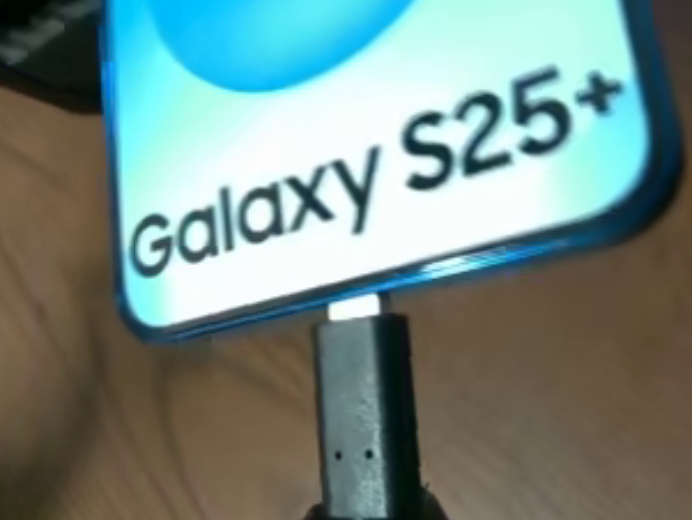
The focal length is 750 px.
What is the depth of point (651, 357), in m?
0.288
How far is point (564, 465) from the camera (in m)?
0.289
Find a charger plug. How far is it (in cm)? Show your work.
Position in the image: (364, 426)
Endpoints: (317, 415), (414, 410)
Apparent size = sqrt((414 - 317)^2 + (415 - 410)^2) = 97 px
Actual size ≈ 1.2 cm
Depth = focal length * actual size / apparent size = 750 * 1.2 / 97 = 9.3 cm
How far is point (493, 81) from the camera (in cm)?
7.9
